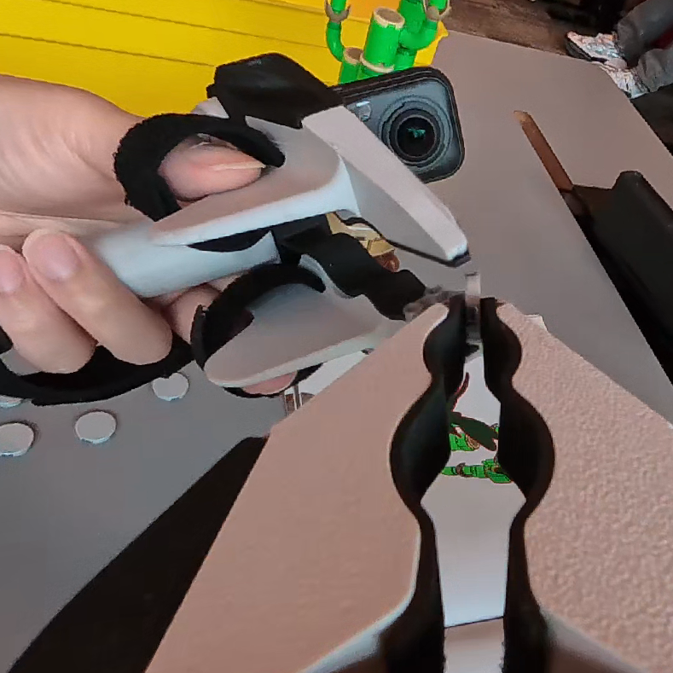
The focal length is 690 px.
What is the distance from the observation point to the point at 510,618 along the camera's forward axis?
7.3 centimetres

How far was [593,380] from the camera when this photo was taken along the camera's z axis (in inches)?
3.95

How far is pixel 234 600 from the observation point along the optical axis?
7.6 centimetres

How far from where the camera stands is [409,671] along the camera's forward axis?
72mm

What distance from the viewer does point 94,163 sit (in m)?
0.215

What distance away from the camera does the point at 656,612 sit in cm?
6.4

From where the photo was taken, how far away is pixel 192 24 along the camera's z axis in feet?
1.508

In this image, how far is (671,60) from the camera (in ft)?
7.568
